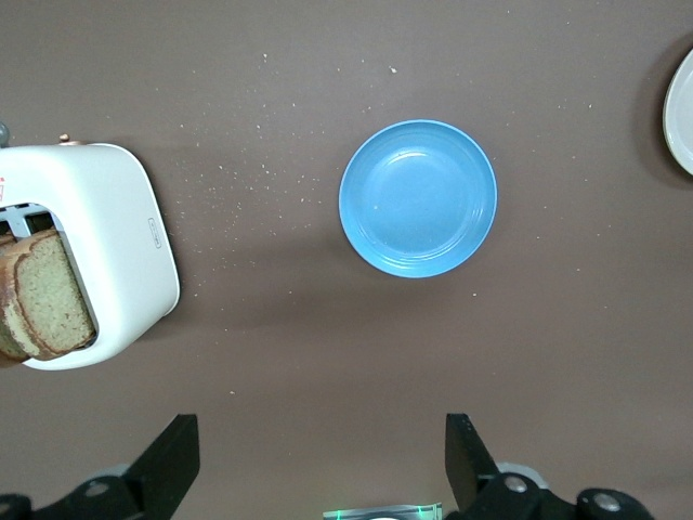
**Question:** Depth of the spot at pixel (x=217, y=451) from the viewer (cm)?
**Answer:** 64.6

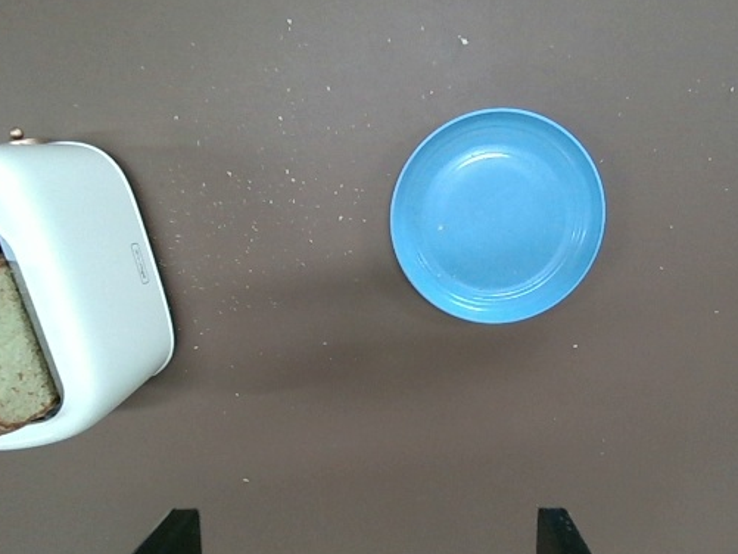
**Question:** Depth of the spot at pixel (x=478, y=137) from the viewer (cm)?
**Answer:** 51.9

